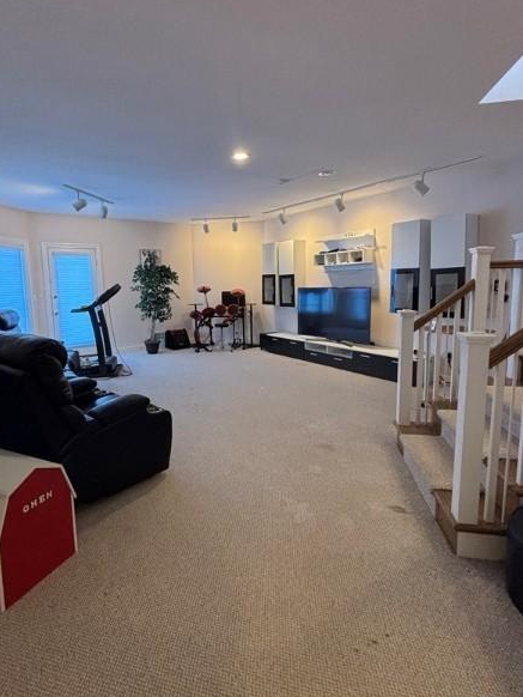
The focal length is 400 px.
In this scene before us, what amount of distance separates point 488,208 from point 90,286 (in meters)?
6.14

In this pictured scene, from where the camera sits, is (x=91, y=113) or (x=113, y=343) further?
(x=113, y=343)

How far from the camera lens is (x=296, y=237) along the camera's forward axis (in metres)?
7.27

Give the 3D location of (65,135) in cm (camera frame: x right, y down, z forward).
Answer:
(-159, -172, 305)

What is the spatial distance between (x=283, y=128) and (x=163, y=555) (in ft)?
10.1

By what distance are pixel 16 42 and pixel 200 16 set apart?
3.07ft

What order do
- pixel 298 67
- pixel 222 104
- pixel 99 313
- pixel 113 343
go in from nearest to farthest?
1. pixel 298 67
2. pixel 222 104
3. pixel 99 313
4. pixel 113 343

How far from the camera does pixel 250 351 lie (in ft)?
25.1

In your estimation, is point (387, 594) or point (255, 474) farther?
point (255, 474)

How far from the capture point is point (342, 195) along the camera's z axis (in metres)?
5.91

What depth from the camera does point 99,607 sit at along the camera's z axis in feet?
5.68

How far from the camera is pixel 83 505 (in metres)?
2.47

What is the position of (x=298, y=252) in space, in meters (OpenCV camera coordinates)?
(0.62, -1.70, 7.02)

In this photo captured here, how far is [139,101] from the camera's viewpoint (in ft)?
8.24

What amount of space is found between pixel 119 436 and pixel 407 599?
172 centimetres

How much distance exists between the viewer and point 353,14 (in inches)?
70.2

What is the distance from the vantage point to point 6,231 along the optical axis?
18.8 ft

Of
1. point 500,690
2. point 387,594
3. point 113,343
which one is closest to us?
point 500,690

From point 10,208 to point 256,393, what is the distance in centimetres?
471

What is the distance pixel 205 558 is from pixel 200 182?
407 cm

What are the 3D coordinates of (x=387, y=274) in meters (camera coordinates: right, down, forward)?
(1.78, -1.08, 5.89)

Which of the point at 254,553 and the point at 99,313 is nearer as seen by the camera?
the point at 254,553

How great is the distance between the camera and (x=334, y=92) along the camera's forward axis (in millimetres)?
2558
